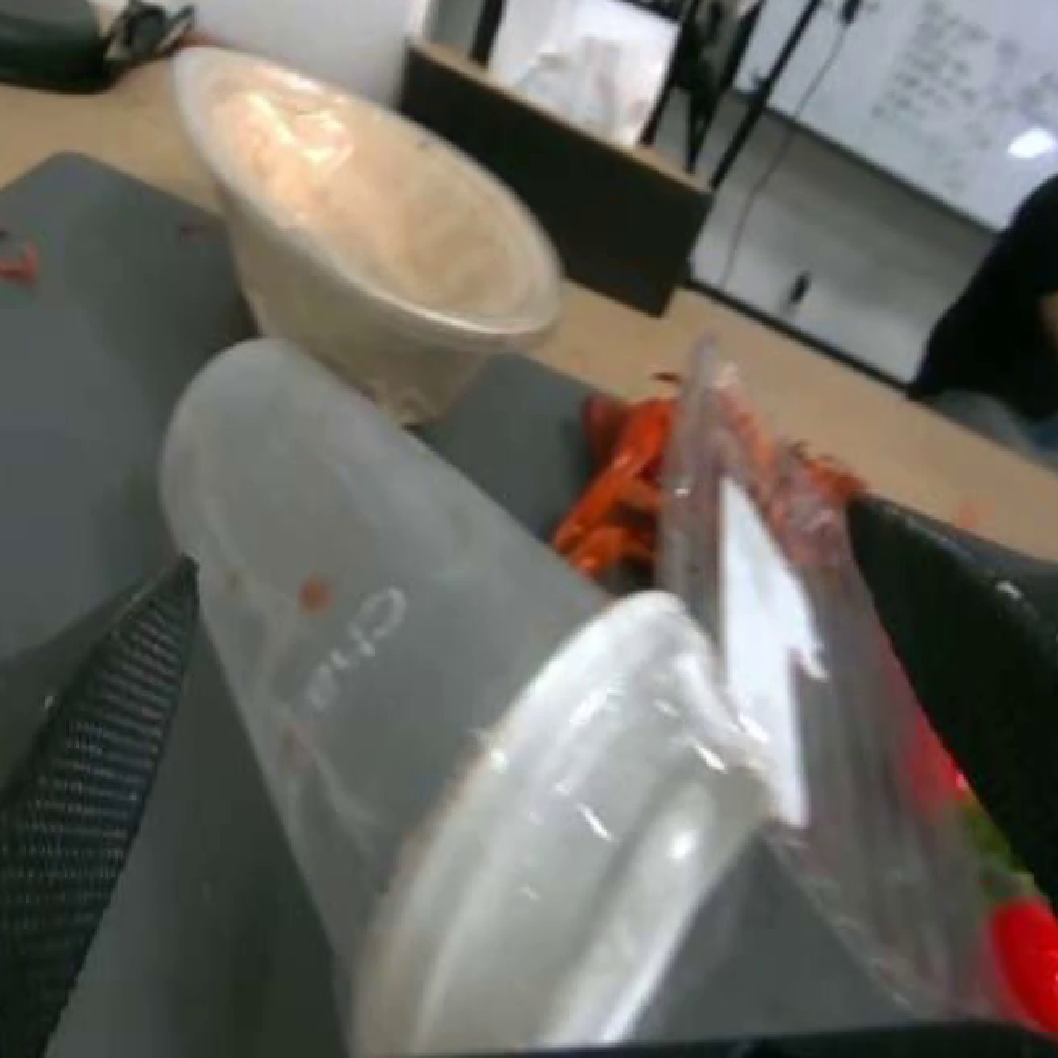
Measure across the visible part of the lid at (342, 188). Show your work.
True size ≈ 16.5 cm
Edges: (179, 100), (560, 306)
Size in the image = √((560 - 179)² + (306 - 100)²) = 433 px
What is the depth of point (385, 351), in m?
0.301
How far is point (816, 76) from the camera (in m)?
2.352
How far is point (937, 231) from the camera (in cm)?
268.1
